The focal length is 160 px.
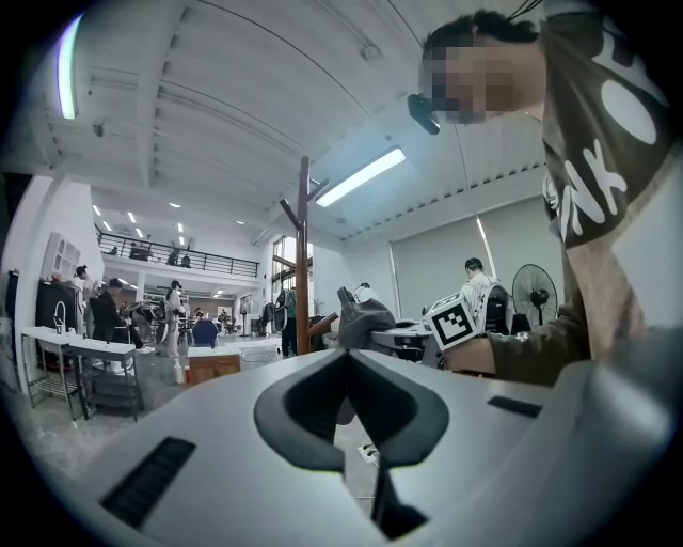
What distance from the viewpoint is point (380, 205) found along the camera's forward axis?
265.1cm

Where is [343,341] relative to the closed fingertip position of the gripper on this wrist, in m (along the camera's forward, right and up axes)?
(0.214, -0.008, -0.092)

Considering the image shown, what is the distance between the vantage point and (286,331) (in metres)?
2.59

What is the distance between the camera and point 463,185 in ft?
6.71

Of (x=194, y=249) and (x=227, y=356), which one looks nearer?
(x=227, y=356)

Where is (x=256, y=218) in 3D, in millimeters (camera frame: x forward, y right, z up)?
(2363, -1399, 877)

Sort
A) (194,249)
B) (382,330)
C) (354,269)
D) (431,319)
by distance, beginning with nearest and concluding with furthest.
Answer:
(431,319) → (382,330) → (354,269) → (194,249)

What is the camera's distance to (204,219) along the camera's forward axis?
457.4 cm

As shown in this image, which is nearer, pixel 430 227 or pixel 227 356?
pixel 227 356

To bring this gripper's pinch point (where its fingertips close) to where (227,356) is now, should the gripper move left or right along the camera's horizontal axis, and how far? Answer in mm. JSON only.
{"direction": "left", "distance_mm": 1309}

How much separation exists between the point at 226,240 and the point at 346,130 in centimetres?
657.9

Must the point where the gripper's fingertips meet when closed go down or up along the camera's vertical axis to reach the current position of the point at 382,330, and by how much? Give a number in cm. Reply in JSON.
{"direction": "down", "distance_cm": 6.5}

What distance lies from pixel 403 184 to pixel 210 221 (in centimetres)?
636.3

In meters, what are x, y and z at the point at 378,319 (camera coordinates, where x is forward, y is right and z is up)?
(0.317, 0.072, -0.097)

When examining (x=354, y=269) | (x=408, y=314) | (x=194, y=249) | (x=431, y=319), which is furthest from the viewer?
(x=194, y=249)

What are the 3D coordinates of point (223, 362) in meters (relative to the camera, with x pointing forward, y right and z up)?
(1.422, -1.336, -1.013)

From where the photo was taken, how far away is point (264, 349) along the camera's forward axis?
12.211 feet

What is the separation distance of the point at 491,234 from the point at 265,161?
347.6 cm

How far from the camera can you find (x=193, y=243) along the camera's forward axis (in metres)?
4.90

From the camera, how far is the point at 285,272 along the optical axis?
19.011 feet

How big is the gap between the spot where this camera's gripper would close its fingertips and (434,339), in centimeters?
19.7

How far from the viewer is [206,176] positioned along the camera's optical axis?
154.3 cm

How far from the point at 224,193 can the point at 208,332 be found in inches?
87.15

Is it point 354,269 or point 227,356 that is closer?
point 227,356

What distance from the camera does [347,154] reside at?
1.60 m

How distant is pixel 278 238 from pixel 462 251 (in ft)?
20.64

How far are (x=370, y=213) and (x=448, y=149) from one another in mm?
1656
